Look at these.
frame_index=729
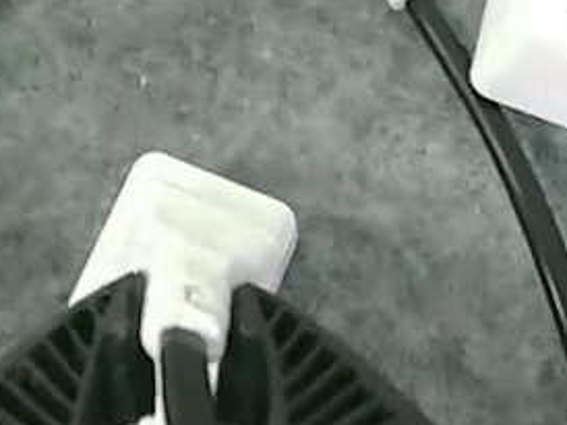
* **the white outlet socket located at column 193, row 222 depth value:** 6.1 inches
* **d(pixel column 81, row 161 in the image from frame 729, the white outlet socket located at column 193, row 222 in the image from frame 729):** 1.2 inches
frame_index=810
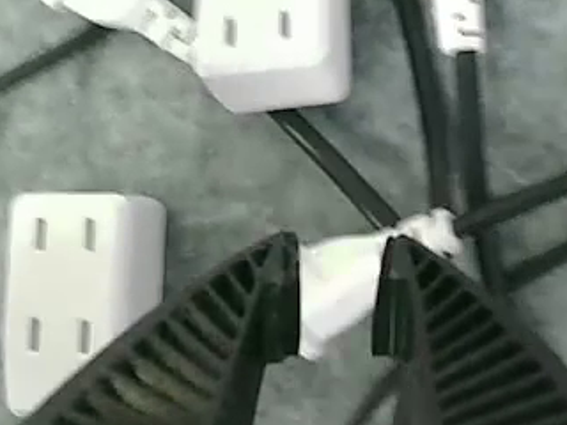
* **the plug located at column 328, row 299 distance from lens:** 6.6 inches
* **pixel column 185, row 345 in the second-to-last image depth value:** 4.6 inches
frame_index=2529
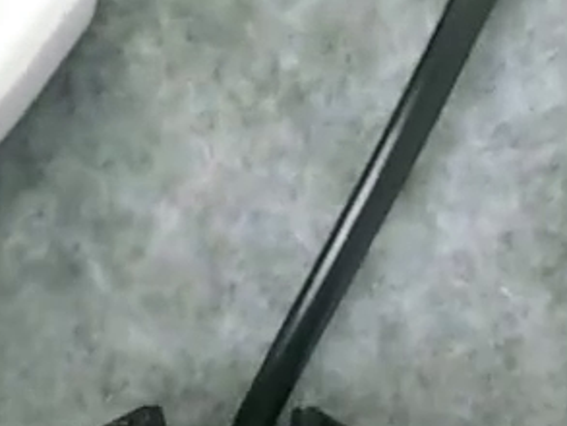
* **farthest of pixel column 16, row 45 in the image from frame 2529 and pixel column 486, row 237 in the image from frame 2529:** pixel column 486, row 237 in the image from frame 2529
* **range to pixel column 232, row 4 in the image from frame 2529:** 5.0 inches
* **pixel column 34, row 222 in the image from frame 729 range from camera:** 6.8 inches
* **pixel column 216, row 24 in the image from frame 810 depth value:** 6.7 inches
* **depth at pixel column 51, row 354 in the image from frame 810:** 7.4 inches
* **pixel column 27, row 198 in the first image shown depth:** 6.8 inches
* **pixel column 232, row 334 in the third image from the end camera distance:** 4.8 inches
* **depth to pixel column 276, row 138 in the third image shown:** 5.0 inches
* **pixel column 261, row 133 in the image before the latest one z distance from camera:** 7.7 inches
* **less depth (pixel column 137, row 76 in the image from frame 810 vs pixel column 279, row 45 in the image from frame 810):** pixel column 279, row 45 in the image from frame 810
